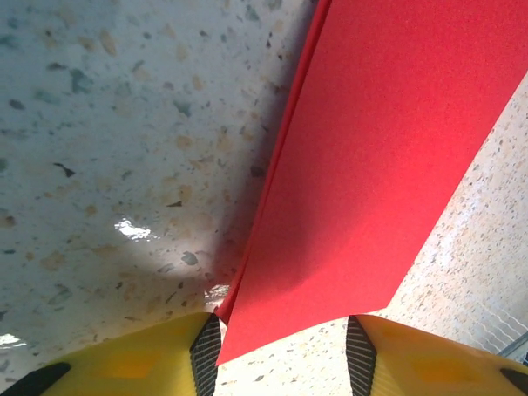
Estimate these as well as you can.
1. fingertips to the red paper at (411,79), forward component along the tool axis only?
Around 2.9 cm to go.
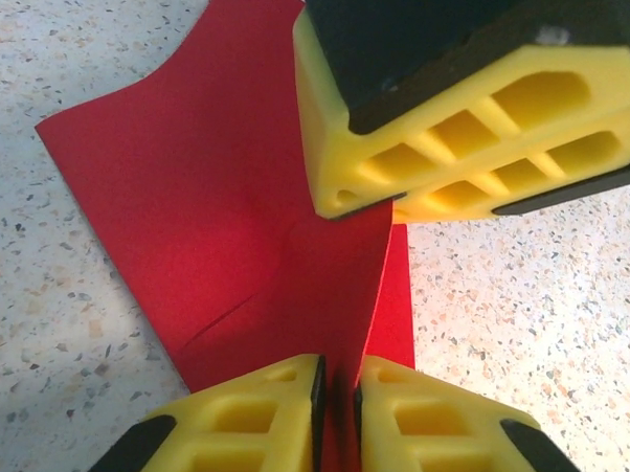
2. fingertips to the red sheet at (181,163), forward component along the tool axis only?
Around 6.9 cm to go.
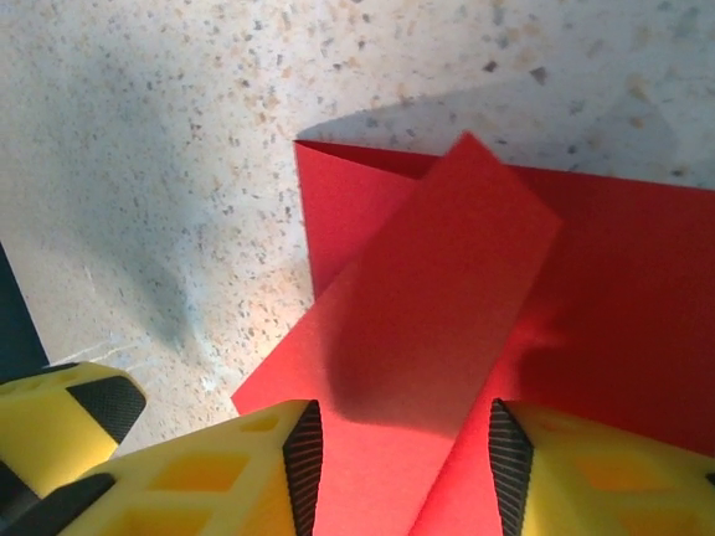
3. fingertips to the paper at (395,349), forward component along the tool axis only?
Around 0.6 cm to go.
